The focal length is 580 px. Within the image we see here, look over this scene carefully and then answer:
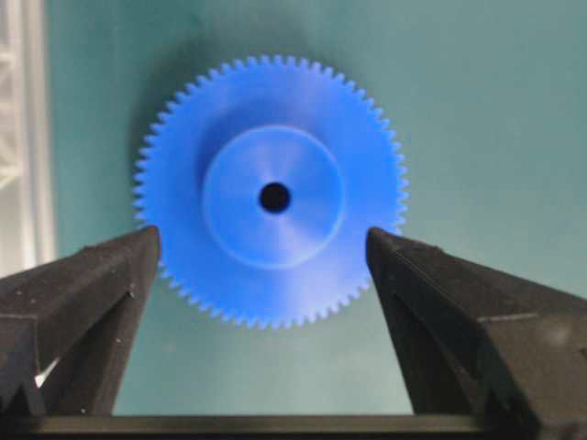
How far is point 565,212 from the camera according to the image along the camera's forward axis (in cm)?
22.1

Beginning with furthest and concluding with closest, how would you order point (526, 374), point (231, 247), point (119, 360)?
point (231, 247) → point (119, 360) → point (526, 374)

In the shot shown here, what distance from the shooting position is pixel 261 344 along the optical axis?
22.0 centimetres

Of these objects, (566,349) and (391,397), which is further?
(391,397)

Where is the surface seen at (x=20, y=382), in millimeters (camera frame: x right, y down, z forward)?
(-41, 26, 90)

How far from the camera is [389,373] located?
8.80 inches

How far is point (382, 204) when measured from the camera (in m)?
0.202

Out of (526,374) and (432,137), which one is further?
(432,137)

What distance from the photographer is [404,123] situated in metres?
0.218

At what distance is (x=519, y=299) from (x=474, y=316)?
12 millimetres

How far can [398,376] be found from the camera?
22.4 cm

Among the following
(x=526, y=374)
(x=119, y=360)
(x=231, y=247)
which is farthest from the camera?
(x=231, y=247)

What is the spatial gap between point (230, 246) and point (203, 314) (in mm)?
41

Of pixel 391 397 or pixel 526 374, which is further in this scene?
pixel 391 397

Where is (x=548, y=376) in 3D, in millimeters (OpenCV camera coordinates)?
(41, 24, 89)

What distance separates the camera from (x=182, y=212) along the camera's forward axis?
0.642 feet

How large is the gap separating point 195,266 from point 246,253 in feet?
0.063

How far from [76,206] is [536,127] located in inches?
6.84

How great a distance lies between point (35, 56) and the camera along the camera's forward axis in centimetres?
20.7

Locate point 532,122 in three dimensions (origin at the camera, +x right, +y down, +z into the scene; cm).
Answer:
(9.5, -3.6, 22.1)

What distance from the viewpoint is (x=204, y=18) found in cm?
21.3

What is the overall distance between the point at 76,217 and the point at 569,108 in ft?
0.619

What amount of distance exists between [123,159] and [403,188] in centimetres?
10.3
